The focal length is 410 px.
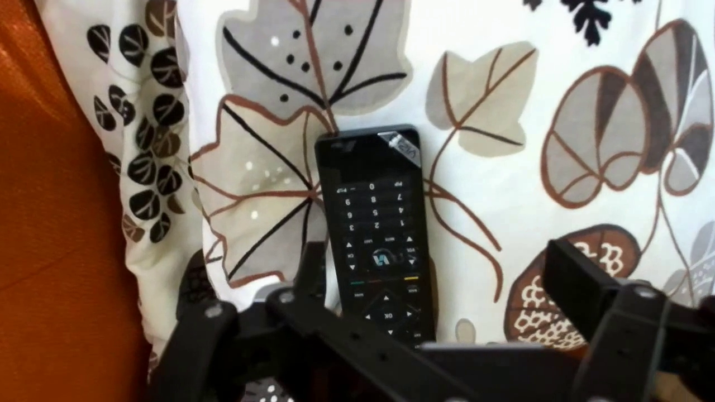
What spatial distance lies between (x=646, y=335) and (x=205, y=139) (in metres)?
0.186

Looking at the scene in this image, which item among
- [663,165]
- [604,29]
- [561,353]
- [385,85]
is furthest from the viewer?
[663,165]

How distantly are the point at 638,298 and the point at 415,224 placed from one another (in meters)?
0.114

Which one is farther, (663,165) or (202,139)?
(663,165)

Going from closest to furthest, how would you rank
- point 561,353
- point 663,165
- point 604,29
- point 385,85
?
point 561,353
point 385,85
point 604,29
point 663,165

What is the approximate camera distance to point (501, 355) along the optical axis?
9.4 centimetres

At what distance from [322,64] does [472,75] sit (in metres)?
0.075

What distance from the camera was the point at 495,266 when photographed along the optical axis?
246 millimetres

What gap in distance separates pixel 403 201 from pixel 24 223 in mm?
188

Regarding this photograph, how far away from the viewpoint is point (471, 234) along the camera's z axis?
239 mm

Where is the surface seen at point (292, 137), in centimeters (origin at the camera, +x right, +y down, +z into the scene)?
(-3.3, -3.3, 20.4)

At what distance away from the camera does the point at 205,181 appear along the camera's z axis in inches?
8.28

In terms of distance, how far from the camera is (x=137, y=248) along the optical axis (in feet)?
0.838

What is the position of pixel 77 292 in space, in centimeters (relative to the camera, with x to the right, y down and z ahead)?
(-16.3, 5.2, 23.8)

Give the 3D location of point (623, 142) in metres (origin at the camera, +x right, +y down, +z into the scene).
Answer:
(0.152, -0.035, 0.236)

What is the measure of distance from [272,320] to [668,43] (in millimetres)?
272

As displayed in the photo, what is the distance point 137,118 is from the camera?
0.206 metres

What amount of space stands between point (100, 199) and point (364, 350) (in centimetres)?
21.9

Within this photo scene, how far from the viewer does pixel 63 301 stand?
23.0cm

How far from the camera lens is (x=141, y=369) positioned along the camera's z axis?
29.6 cm

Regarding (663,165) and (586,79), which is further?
(663,165)

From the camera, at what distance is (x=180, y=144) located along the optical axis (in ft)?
0.791
